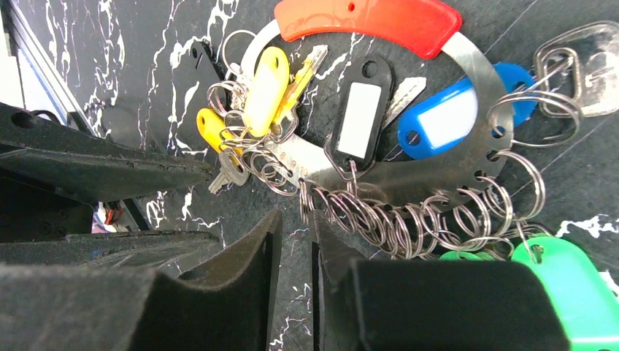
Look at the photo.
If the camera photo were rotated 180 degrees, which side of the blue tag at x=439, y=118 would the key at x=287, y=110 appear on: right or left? right
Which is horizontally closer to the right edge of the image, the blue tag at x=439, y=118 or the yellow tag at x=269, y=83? the blue tag
